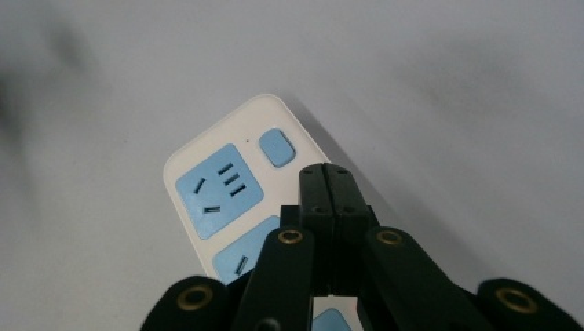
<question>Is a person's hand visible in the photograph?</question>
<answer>No, a person's hand is not visible in the photograph.</answer>
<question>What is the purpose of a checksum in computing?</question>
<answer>A checksum is used to detect errors or changes in stored or transmitted data.</answer>
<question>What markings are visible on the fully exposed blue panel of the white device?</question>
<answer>The blue panel has several narrow, dark slots in it.</answer>
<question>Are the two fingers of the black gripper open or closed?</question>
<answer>Closed together</answer>
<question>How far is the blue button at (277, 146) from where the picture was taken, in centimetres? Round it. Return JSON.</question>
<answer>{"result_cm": 14}</answer>
